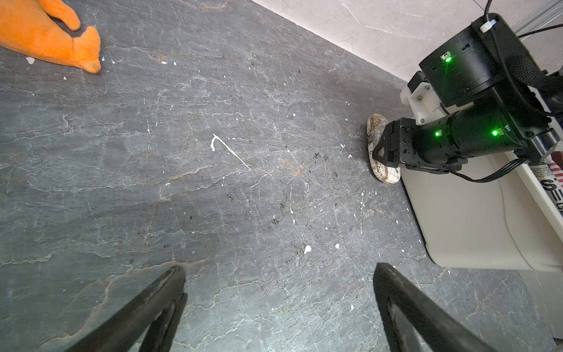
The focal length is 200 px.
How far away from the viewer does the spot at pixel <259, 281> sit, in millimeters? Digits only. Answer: 224
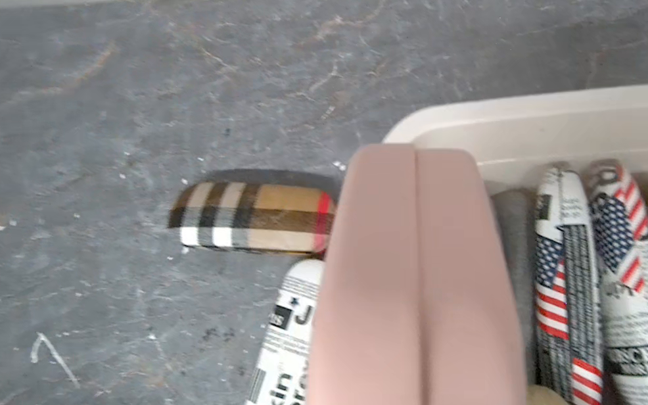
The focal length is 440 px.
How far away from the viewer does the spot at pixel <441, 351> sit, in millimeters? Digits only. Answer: 62
